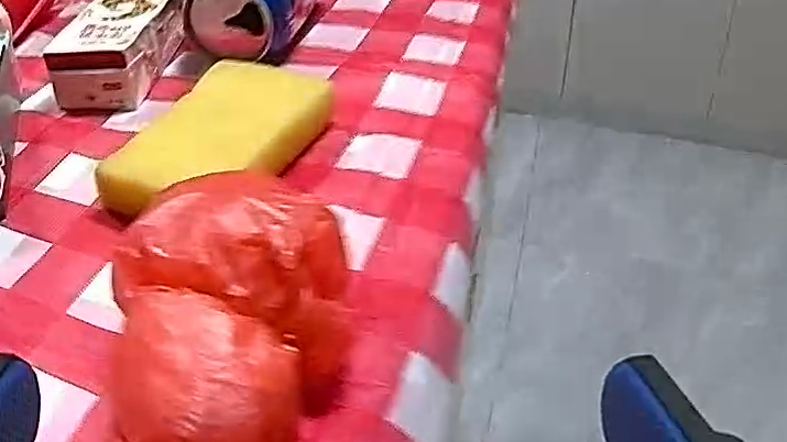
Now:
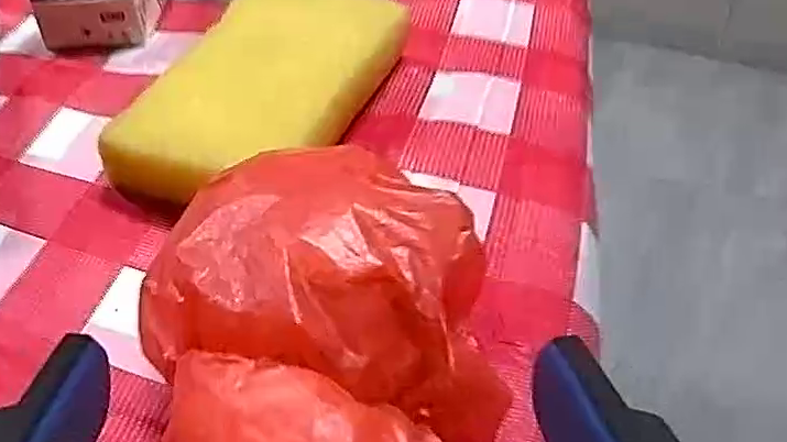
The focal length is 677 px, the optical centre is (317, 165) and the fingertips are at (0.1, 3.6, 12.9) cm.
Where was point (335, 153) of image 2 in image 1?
[245, 172]
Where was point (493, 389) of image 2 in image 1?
[337, 328]
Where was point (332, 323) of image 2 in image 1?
[228, 268]
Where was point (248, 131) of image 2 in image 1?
[200, 168]
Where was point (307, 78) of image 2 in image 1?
[246, 133]
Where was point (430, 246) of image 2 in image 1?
[294, 225]
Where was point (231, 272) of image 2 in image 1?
[167, 235]
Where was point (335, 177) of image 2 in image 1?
[242, 185]
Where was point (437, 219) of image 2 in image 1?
[302, 210]
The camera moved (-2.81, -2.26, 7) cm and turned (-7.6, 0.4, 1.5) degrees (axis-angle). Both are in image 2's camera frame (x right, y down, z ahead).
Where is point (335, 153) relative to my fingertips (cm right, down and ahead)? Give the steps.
In image 1: (245, 172)
Lens distortion: small
Without the rotation = (245, 172) rotated by (7.6, -0.4, -1.5) degrees = (239, 84)
Parallax in x = 239 - 335 = -96 px
Pixels from centre = 239 - 317 = -78 px
Depth = (focal length × move right - pixels from centre × move ahead) / parallax = (677 × (-2.81) - (-78) × 7) / (-96) = (-1902.37 - (-546)) / (-96) = -1356.37 / (-96) = 14.1 cm
Right of the camera = (x - centre x) × depth / focal length = (335 - 317) × 14.1 / 677 = 0.4 cm
Down from the camera = (y - centre y) × depth / focal length = (153 - 165) × 14.1 / 677 = -0.2 cm
From the fingertips = (right, down, depth) - fingertips = (0.4, -0.2, 14.1) - (0.1, 3.6, 12.9) = (0.3, -3.8, 1.2) cm
Between the fingers? no
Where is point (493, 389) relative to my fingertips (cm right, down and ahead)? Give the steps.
In image 1: (337, 328)
Lens distortion: significant, but it mostly cancels in the depth
Without the rotation = (337, 328) rotated by (7.6, -0.4, -1.5) degrees = (335, 235)
Parallax in x = 335 - 493 = -158 px
Pixels from centre = 335 - 317 = 18 px
Depth = (focal length × move right - pixels from centre × move ahead) / parallax = (677 × (-2.81) - 18 × 7) / (-158) = (-1902.37 - 126) / (-158) = -2028.37 / (-158) = 12.8 cm
Right of the camera ≈ 3.6 cm
Down from the camera ≈ 4.5 cm
From the fingertips = (right, down, depth) - fingertips = (3.6, 4.5, 12.8) - (0.1, 3.6, 12.9) = (3.5, 0.9, -0.1) cm
Between the fingers? maybe
